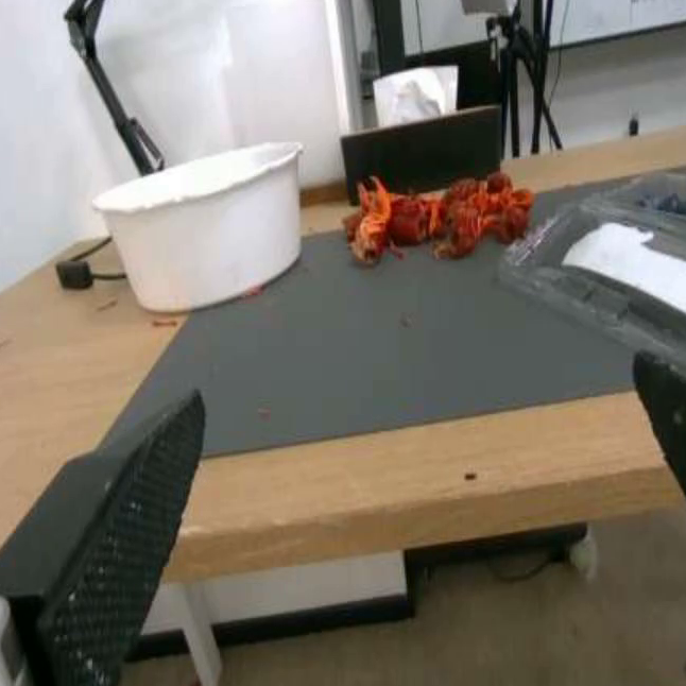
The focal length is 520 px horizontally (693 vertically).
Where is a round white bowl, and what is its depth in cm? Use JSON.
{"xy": [208, 221], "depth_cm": 48.0}
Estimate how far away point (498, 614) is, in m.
1.153
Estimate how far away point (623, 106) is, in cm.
277.3
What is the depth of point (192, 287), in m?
0.504
